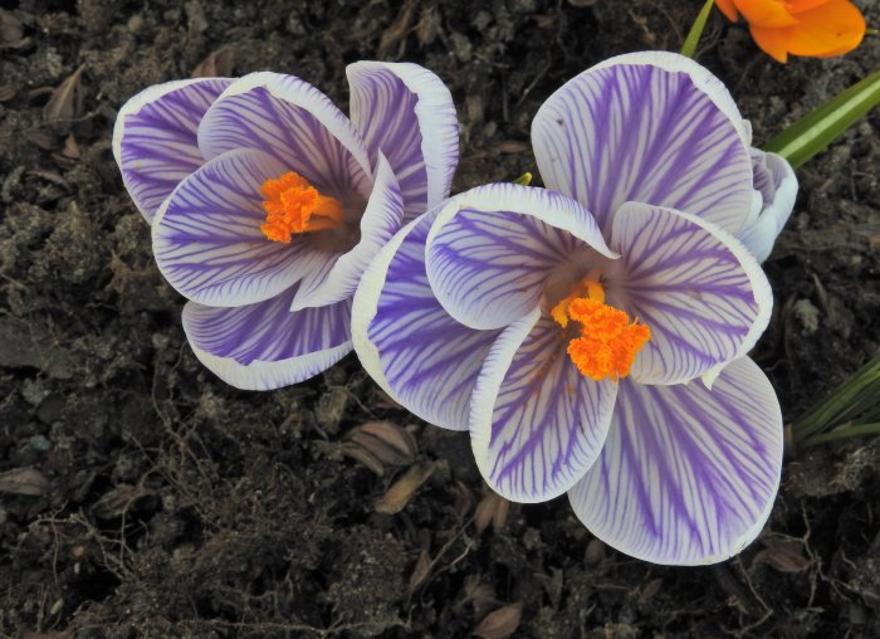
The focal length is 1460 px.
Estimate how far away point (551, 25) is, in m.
0.284
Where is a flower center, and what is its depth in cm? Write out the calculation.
Pixel: (599, 332)
Endpoints: (572, 287), (626, 375)
Apparent span = √((626 − 572)² + (375 − 287)²) = 103 px
Real span ≈ 1.5 cm
Depth = focal length × real span / apparent span = 1460 × 1.5 / 103 = 21.3 cm
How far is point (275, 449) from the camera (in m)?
0.261
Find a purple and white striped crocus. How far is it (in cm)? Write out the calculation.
Pixel: (597, 317)
Endpoints: (575, 79), (624, 551)
Apparent span = √((624 − 575)² + (551 − 79)²) = 475 px
Real span ≈ 6.9 cm
Depth = focal length × real span / apparent span = 1460 × 6.9 / 475 = 21.2 cm
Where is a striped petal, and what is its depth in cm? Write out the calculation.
Pixel: (648, 140)
Endpoints: (534, 120), (748, 160)
Apparent span = √((748 − 534)² + (160 − 120)²) = 218 px
Real span ≈ 3.1 cm
Depth = focal length × real span / apparent span = 1460 × 3.1 / 218 = 20.8 cm
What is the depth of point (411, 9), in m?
0.282
